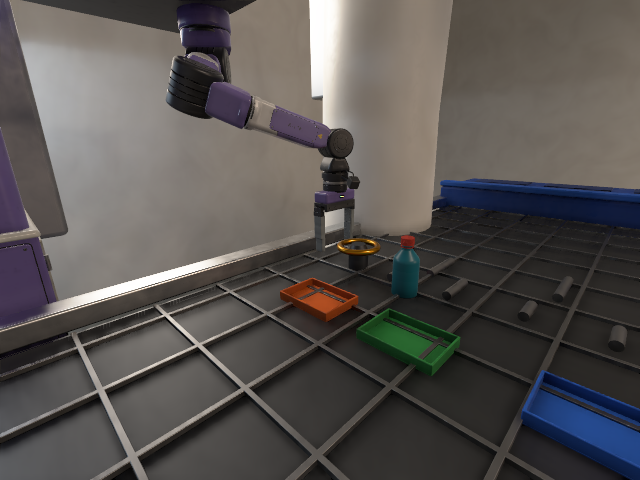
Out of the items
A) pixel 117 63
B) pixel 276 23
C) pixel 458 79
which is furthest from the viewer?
pixel 458 79

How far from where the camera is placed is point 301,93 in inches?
115.94

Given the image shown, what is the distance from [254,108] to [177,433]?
59.0cm

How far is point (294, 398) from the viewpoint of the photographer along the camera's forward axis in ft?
1.418

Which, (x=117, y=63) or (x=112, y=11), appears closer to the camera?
(x=112, y=11)

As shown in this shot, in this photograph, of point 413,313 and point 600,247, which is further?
point 600,247

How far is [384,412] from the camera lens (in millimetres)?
408

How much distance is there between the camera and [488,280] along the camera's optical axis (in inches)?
30.65

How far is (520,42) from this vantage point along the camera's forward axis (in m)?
3.923

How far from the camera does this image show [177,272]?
0.740 metres

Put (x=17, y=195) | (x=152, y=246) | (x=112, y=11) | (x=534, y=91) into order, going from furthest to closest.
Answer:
(x=534, y=91) → (x=152, y=246) → (x=112, y=11) → (x=17, y=195)

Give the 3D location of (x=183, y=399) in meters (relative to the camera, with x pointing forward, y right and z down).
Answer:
(0.434, -0.183, 0.214)

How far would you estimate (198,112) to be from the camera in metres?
0.675

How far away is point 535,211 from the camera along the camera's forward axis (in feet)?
4.482

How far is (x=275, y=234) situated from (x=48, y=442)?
2701 mm

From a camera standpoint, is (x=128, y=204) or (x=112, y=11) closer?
(x=112, y=11)

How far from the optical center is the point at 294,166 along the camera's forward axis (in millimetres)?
3057

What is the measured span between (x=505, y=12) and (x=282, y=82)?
10.491 feet

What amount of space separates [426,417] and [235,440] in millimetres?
231

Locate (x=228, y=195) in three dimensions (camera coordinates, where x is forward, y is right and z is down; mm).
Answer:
(2629, -745, -362)

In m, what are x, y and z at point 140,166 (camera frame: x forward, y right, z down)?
(2.132, -1.186, -0.485)

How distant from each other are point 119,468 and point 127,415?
8.5 centimetres

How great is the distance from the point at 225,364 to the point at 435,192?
5.097 metres
